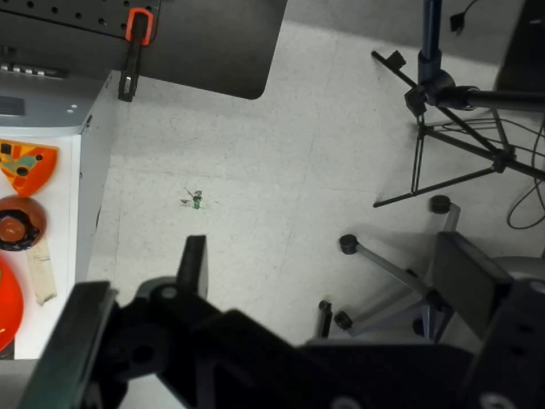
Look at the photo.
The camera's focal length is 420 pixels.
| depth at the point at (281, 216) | 1.425 m. |
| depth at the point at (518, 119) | 1.463 m. |
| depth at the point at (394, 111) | 1.380 m. |
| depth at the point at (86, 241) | 0.507 m. |
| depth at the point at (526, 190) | 1.642 m. |
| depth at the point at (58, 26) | 0.459 m. |
